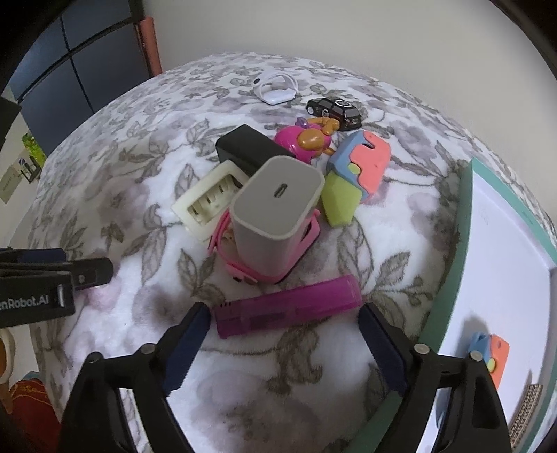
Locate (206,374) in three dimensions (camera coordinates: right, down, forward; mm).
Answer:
(-42, 72, 99)

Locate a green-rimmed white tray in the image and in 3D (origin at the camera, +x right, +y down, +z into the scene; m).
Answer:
[453, 265], at (0.112, 0.013, 0.108)

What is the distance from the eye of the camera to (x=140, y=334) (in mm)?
108

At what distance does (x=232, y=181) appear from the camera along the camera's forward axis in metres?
0.136

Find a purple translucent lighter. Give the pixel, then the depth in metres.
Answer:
[289,310], 0.108 metres

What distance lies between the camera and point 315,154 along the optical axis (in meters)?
0.148

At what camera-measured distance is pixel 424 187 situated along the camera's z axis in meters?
0.161

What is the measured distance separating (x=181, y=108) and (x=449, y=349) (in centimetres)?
40.6

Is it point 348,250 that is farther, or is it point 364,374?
point 348,250

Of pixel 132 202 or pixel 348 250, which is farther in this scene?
pixel 132 202

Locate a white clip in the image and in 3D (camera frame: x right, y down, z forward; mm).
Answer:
(277, 87), at (-8, -243, 265)

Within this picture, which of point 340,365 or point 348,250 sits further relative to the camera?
point 348,250

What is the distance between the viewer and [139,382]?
0.157 feet

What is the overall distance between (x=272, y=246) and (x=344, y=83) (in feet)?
1.187

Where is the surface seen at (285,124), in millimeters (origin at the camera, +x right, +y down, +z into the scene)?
(3, -131, 205)

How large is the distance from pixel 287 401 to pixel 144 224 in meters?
0.161

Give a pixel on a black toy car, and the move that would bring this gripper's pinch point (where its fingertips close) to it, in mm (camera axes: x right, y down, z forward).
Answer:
(334, 108), offset (53, -180, 58)

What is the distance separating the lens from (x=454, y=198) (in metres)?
0.156

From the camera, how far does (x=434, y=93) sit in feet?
0.833

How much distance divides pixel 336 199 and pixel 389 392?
4.91 inches

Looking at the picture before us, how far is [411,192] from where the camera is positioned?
0.158 metres
